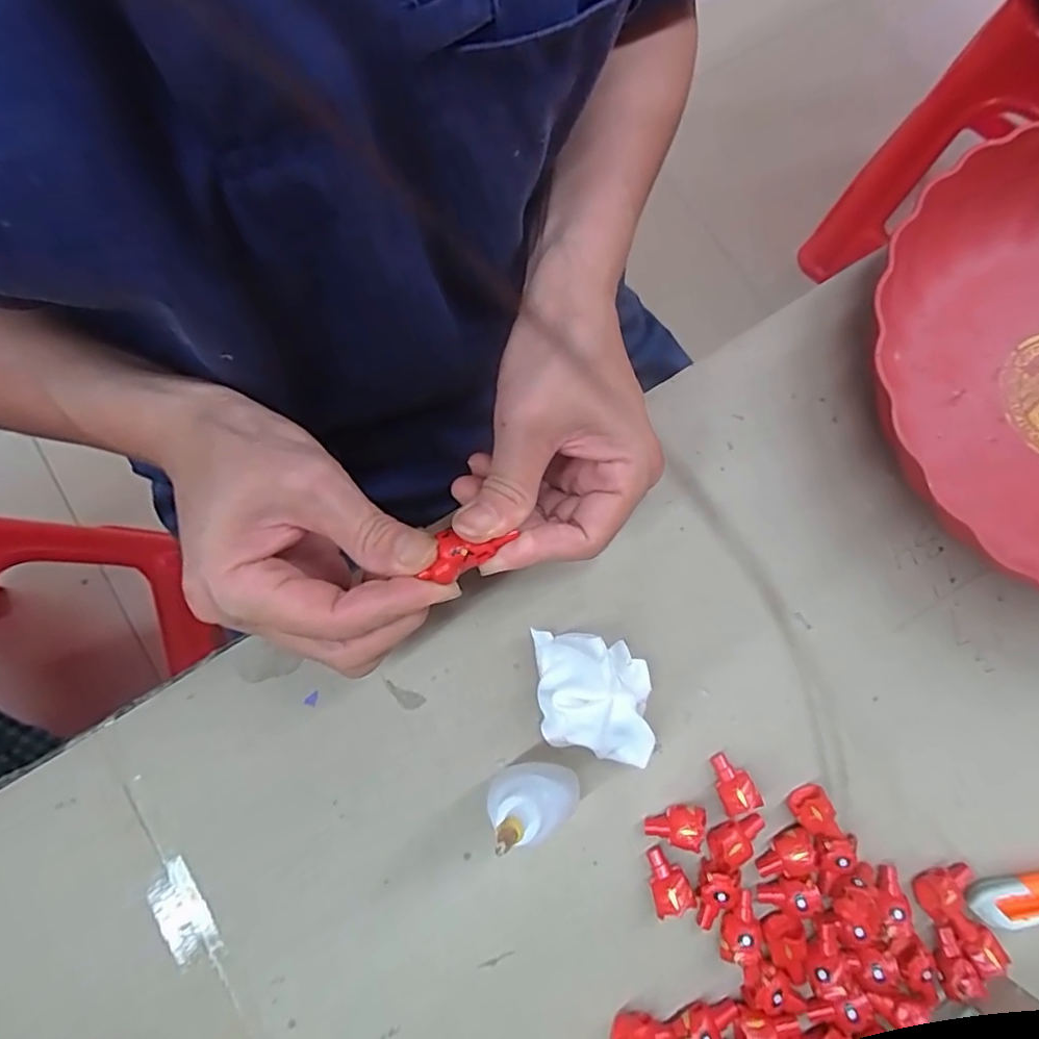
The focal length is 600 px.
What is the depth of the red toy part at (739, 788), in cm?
26.0
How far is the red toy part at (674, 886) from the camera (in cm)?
25.1
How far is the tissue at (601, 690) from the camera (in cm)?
25.5
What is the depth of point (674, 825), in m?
0.246
